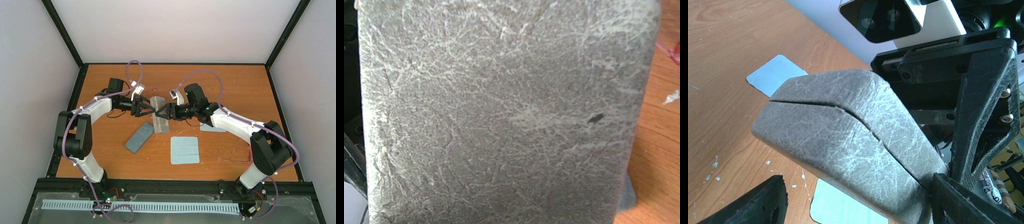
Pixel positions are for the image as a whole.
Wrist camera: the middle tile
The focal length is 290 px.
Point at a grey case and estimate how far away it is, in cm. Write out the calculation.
Pixel: (500, 141)
Edge pixels: (365, 148), (630, 148)
Size in the image = 630 - 365 = 265 px
True size ≈ 6.6 cm
Depth = focal length · true size / size in the image = 290 · 6.6 / 265 = 7.2 cm
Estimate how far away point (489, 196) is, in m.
0.076
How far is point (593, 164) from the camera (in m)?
0.071
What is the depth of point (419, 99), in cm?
6.9
